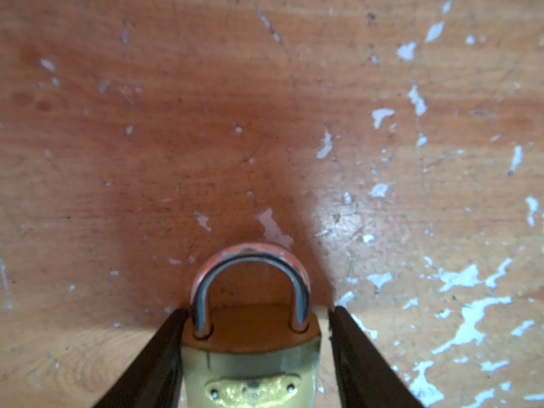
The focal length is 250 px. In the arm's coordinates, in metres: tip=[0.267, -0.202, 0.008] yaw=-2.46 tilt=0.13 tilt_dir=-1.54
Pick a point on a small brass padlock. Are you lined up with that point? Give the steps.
Small brass padlock: pixel (249, 355)
Spot straight below the gripper: (254, 321)
Error right in the image ≈ -0.003 m
Error up in the image ≈ 0.004 m
Image right, in the arm's axes = (cos(yaw), sin(yaw)) = (cos(-2.46), sin(-2.46)) = (-0.777, -0.630)
Image up, in the arm's axes = (-sin(yaw), cos(yaw)) = (0.630, -0.777)
Move = error right * image right + error up * image up = -0.003 * (-0.777, -0.630) + 0.004 * (0.630, -0.777) = (0.005, -0.001) m
Target = tip + move = (0.267, -0.202) + (0.005, -0.001) = (0.272, -0.203) m
Distance to move = sqrt(0.005^2 + (-0.001)^2) = 0.005 m
Lined up (within 0.02 m)? 0.005 < 0.02, so yes
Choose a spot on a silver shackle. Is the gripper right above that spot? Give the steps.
Silver shackle: pixel (259, 252)
Spot straight below the gripper: (254, 321)
Error right in the image ≈ 0.002 m
Error up in the image ≈ 0.029 m
Image right, in the arm's axes = (cos(yaw), sin(yaw)) = (cos(-2.46), sin(-2.46)) = (-0.777, -0.630)
Image up, in the arm's axes = (-sin(yaw), cos(yaw)) = (0.630, -0.777)
Move = error right * image right + error up * image up = 0.002 * (-0.777, -0.630) + 0.029 * (0.630, -0.777) = (0.017, -0.024) m
Target = tip + move = (0.267, -0.202) + (0.017, -0.024) = (0.284, -0.226) m
Distance to move = sqrt(0.017^2 + (-0.024)^2) = 0.029 m
Lined up (within 0.02 m)? 0.029 >= 0.02, so no
